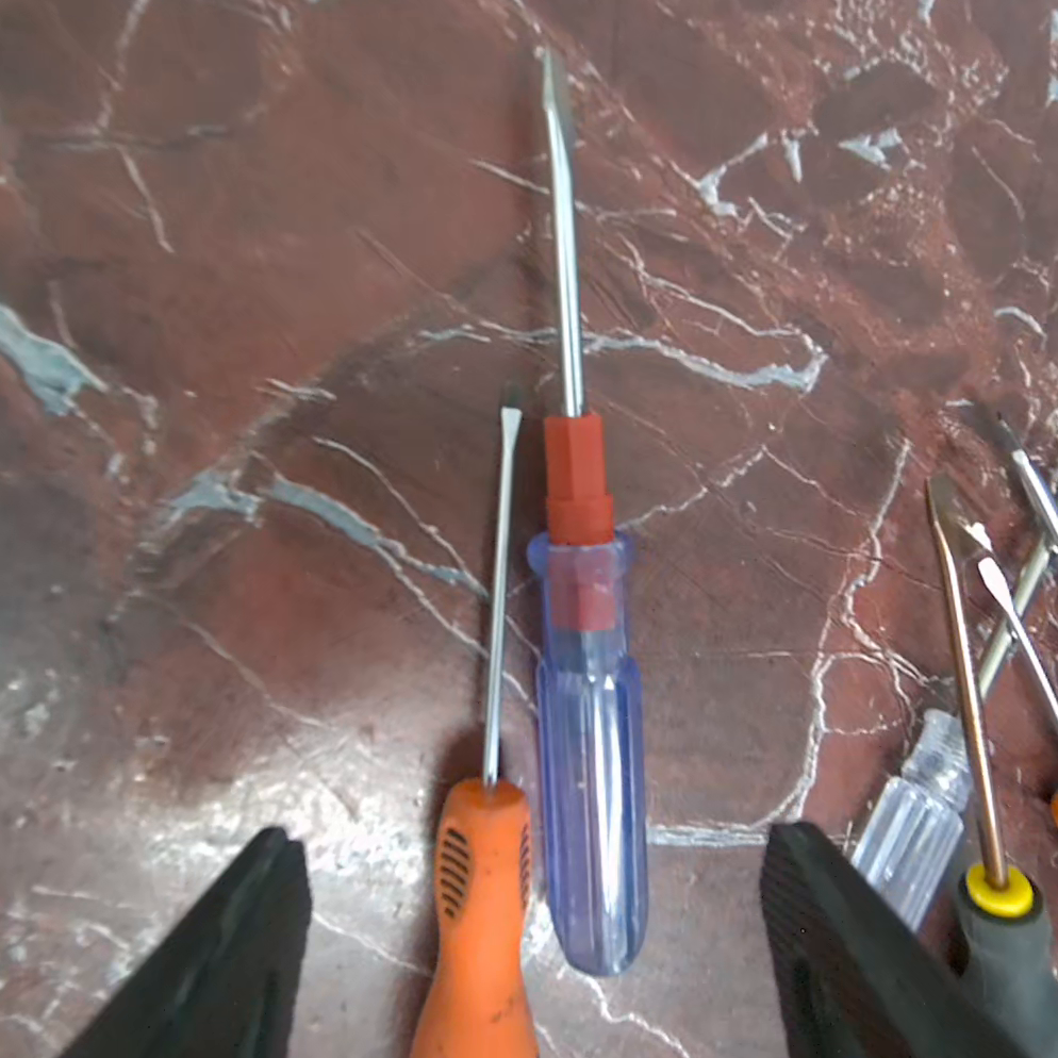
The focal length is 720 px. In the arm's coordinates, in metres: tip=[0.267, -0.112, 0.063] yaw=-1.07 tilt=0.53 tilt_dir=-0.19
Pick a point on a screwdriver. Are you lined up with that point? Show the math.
Screwdriver: at (589, 683)
Spot straight below the gripper: (443, 700)
Error right in the image ~ 0.025 m
Error up in the image ~ 0.004 m
Image right, in the arm's axes = (cos(yaw), sin(yaw)) = (cos(-1.07), sin(-1.07)) = (0.480, -0.877)
Image up, in the arm's axes = (-sin(yaw), cos(yaw)) = (0.877, 0.480)
Move = error right * image right + error up * image up = 0.025 * (0.480, -0.877) + 0.004 * (0.877, 0.480) = (0.016, -0.020) m
New position = tip + move = (0.267, -0.112) + (0.016, -0.020) = (0.283, -0.132) m
Length of the move = sqrt(0.016**2 + (-0.020)**2) = 0.026 m
Lined up (within 0.02 m)? 0.026 >= 0.02, so no
